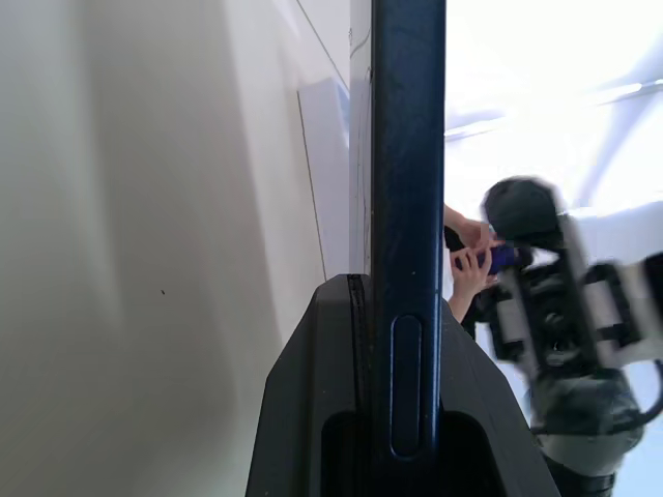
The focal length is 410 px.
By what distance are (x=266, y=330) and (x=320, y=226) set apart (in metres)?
0.100

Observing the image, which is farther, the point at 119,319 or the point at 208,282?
the point at 208,282

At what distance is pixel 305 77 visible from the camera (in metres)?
0.262

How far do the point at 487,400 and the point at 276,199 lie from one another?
0.138 metres

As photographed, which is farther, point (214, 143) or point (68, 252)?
point (214, 143)

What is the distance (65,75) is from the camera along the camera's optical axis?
0.089 m

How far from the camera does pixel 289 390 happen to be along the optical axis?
0.064 m

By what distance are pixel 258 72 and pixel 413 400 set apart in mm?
179

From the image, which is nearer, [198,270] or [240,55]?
[198,270]

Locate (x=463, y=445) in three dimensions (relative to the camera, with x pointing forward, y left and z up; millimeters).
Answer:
(60, -20, -29)

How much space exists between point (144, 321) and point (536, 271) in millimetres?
183

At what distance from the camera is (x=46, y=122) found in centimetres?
8.2

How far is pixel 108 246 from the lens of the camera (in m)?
0.090

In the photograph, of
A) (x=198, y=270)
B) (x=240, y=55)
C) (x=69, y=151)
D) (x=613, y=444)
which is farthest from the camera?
(x=613, y=444)

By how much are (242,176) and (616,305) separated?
18.4 centimetres

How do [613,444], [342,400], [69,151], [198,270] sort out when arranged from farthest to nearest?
[613,444]
[198,270]
[69,151]
[342,400]

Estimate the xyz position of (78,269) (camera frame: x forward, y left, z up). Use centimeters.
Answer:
(8.2, 5.1, -0.4)

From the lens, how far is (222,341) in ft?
0.408

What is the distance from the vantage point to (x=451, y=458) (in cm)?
6.1

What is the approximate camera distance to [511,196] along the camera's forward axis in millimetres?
191

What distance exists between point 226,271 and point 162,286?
32 millimetres

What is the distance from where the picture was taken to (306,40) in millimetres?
279

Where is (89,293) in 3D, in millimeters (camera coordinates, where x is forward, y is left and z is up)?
(83, 50, -9)
